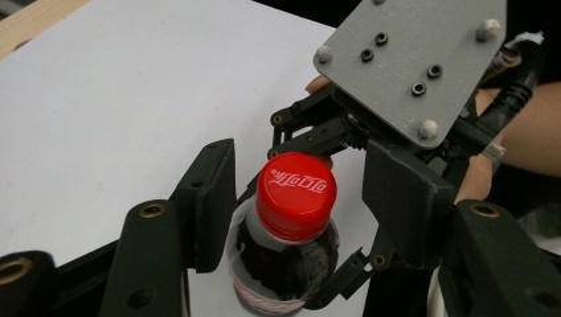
1. 6 centimetres of clearance, enough for the red cap near (297, 186)? (Y/N)
Y
2. If I drew a straight line from the bottle near (283, 239) to the red cap near (297, 186), how long would it be, in cm? Number only.
2.6
3. Give the depth of the bottle near (283, 239) relative to the camera. In cm, please. Number only.
12.1
